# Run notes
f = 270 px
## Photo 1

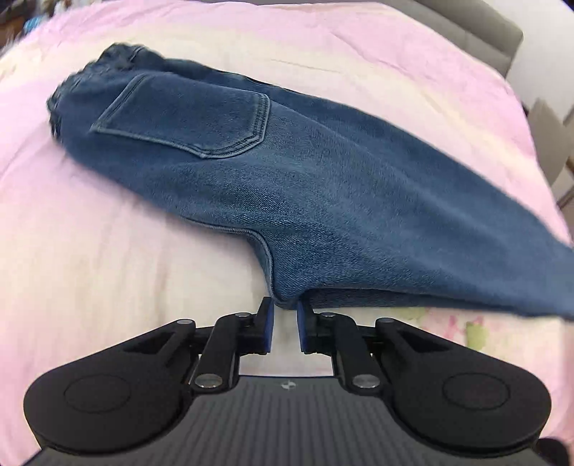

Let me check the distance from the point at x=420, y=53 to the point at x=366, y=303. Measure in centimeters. 68.2 cm.
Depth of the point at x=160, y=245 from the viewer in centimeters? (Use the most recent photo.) 17.2 cm.
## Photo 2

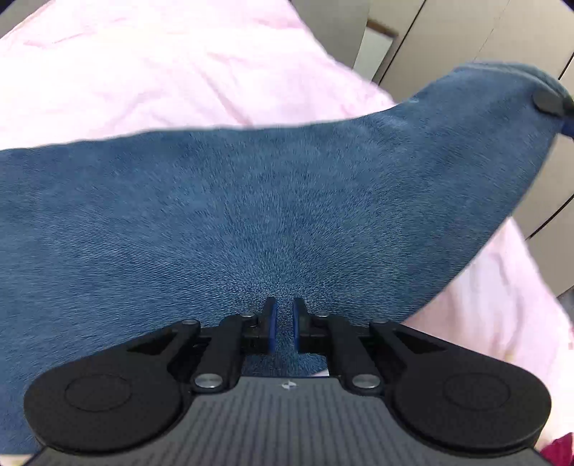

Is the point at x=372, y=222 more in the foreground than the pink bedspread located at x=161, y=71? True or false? True.
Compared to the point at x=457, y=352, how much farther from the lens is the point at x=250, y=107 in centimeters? 18.1 cm.
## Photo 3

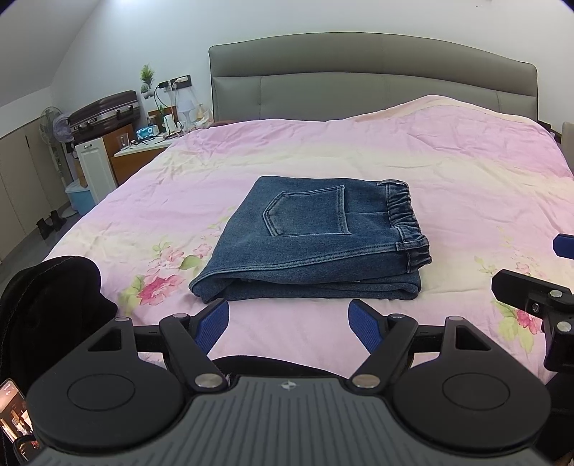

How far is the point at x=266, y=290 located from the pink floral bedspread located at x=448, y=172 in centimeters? 54.1 cm.
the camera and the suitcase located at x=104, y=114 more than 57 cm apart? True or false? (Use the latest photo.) True.
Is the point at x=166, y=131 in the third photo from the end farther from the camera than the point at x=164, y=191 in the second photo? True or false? True.
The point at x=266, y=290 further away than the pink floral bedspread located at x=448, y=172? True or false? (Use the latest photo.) False.
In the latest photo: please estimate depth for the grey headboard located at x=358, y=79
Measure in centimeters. 99.5 cm.
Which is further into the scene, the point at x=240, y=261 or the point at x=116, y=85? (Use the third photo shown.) The point at x=116, y=85.
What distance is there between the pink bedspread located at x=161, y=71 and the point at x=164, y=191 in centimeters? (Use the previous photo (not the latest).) 18.7 cm.
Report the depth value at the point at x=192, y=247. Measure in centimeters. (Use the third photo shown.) 42.3 cm.
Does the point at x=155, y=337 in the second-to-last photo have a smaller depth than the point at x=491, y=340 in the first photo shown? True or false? True.
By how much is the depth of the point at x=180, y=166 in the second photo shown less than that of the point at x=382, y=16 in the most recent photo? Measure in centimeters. 72.8 cm.
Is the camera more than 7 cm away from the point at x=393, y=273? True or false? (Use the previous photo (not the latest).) True.
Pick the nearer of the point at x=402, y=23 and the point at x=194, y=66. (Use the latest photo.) The point at x=402, y=23.
